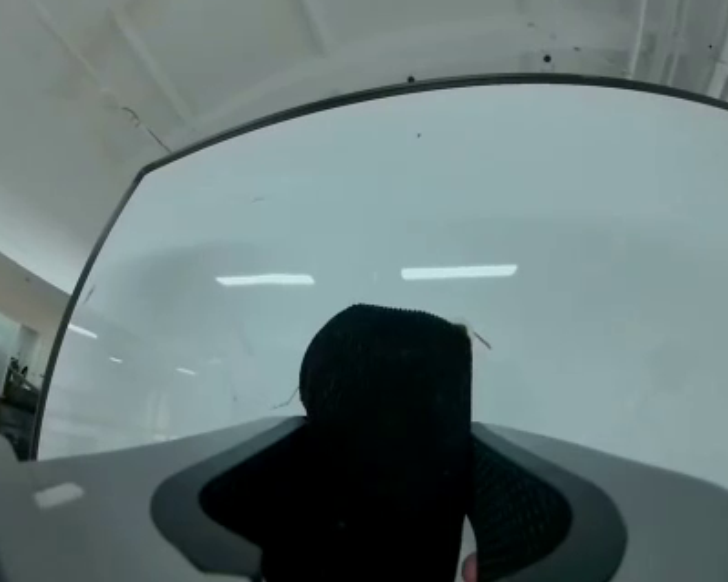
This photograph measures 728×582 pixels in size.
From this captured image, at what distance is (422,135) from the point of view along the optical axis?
19.9 cm

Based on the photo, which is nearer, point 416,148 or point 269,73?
point 416,148

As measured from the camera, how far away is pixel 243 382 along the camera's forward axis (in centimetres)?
14.0

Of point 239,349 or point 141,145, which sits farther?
point 141,145

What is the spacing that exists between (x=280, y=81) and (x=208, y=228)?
2.511m

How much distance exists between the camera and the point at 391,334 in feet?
0.317

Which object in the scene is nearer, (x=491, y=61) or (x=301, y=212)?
(x=301, y=212)

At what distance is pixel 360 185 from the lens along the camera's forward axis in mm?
187

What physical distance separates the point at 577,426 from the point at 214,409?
17.9cm

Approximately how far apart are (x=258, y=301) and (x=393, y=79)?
2.472 m

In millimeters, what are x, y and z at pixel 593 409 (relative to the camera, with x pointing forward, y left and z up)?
(91, -98, -52)

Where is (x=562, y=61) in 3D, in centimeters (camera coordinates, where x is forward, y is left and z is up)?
(145.5, -153.3, 181.1)

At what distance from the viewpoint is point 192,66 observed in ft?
5.762

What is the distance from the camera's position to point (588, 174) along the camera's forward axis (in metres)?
0.145

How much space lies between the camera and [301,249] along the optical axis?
0.173 meters

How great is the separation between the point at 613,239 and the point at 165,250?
1.101ft

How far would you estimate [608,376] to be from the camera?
0.095 m

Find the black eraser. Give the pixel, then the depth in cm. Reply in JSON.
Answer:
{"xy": [374, 464], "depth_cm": 8.3}
